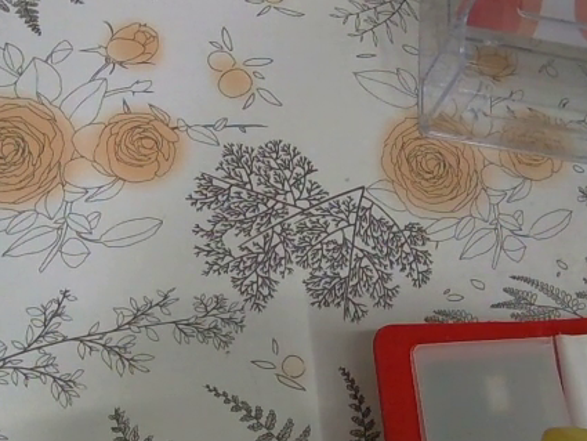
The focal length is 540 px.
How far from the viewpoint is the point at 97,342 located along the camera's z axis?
0.160 meters

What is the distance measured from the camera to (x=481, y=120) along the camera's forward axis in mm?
213

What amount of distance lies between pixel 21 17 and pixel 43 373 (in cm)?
12.6

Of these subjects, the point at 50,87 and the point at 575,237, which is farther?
the point at 575,237

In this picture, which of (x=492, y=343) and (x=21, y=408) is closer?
(x=21, y=408)

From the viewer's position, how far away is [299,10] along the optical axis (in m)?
0.214

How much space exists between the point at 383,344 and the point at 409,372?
0.037 ft

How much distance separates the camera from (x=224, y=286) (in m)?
0.173

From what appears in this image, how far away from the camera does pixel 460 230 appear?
0.197 metres

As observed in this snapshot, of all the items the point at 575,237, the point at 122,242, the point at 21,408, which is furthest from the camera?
the point at 575,237

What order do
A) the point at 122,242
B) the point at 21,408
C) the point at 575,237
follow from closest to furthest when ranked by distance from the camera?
the point at 21,408
the point at 122,242
the point at 575,237

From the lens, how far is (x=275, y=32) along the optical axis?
0.208 metres

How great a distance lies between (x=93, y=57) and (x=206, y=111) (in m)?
0.044

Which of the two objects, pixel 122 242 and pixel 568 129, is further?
pixel 568 129

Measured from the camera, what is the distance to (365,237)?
0.620ft

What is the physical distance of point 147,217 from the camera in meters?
0.176

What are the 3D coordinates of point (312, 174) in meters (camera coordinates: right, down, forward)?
(0.007, -0.016, 0.193)

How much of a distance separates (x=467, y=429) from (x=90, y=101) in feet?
0.543

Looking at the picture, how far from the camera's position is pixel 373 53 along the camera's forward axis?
0.214 m

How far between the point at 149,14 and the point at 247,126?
0.056m

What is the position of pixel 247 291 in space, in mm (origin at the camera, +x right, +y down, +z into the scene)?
(-15, 23, 175)

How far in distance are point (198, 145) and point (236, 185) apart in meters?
0.020

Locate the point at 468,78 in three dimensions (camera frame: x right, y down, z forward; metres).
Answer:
(0.067, -0.054, 0.217)
